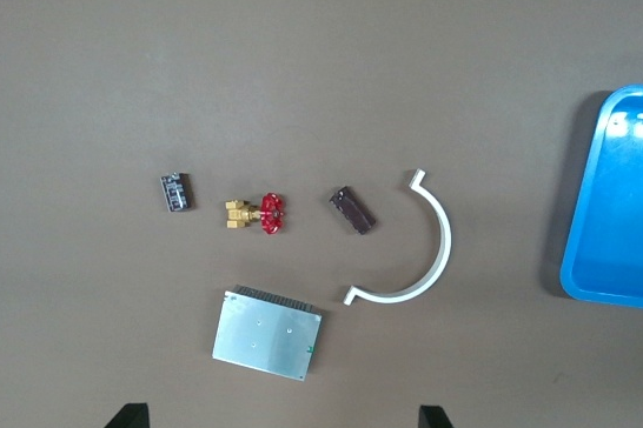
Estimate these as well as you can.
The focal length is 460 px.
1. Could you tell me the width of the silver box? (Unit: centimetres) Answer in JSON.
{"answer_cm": 13.0}
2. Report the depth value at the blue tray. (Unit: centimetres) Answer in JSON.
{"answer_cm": 59.6}
